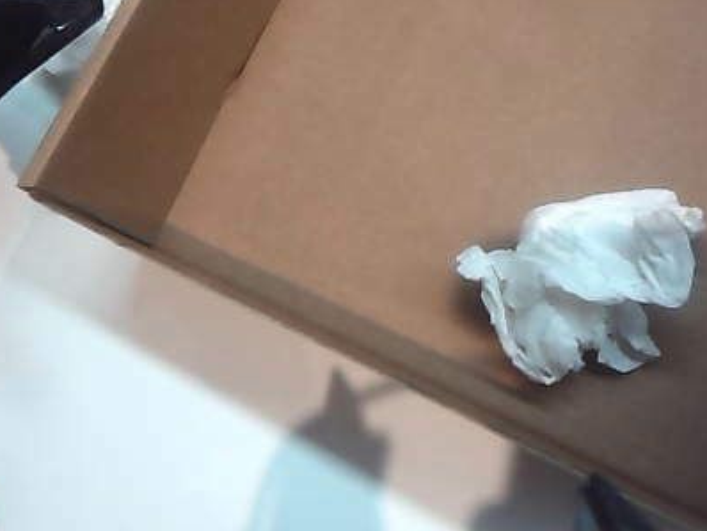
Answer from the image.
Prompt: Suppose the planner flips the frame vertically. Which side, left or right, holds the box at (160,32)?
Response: Left

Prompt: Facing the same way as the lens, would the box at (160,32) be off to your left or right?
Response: Left

